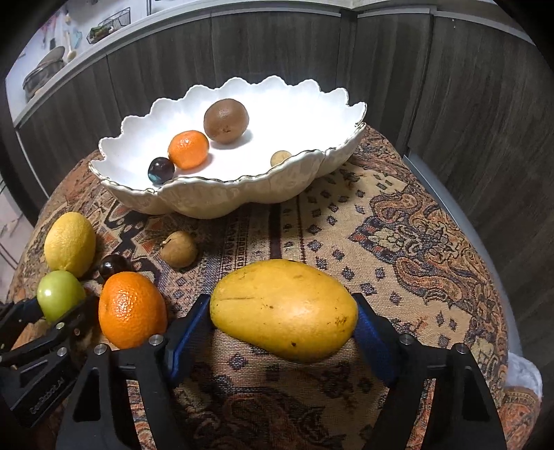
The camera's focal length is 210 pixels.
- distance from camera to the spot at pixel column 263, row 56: 48.4 cm
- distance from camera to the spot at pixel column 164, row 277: 13.5 cm
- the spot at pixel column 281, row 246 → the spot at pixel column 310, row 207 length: 4.5 cm
